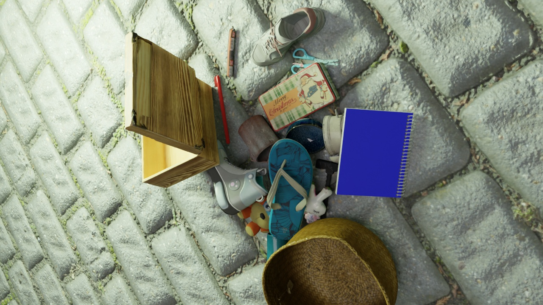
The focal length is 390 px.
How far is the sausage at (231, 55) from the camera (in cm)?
115.6
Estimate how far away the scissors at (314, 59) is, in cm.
103.2
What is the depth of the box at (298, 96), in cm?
104.6
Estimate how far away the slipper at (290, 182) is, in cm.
101.7
